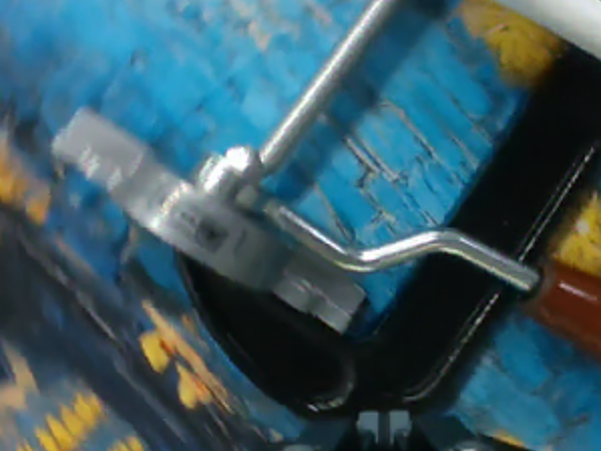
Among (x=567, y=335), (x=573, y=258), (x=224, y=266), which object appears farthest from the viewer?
(x=573, y=258)

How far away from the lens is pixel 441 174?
1.420 ft

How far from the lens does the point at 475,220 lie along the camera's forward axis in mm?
420

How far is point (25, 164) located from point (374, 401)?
0.20 meters

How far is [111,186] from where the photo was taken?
1.172ft

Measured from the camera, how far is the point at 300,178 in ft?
1.42

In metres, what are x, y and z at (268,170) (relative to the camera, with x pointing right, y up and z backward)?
(-0.015, 0.025, -0.417)

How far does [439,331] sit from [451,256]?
0.115 ft

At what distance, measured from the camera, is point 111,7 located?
43.9cm

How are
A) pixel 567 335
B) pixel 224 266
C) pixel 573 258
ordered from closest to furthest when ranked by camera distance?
pixel 224 266 < pixel 567 335 < pixel 573 258

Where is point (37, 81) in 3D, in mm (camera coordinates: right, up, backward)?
(-122, 67, -439)

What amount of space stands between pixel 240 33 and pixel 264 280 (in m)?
0.14

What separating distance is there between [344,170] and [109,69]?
120 millimetres

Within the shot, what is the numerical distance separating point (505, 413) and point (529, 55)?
0.17 metres

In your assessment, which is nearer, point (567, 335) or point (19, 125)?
point (567, 335)

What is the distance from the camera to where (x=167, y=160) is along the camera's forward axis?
435mm

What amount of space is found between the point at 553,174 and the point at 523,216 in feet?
0.08

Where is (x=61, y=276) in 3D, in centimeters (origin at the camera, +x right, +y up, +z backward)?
(-10.9, -2.3, -43.6)

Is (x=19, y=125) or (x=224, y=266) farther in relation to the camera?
(x=19, y=125)

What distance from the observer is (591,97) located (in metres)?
0.42

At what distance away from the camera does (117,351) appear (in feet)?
1.43

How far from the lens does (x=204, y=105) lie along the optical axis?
0.44 meters
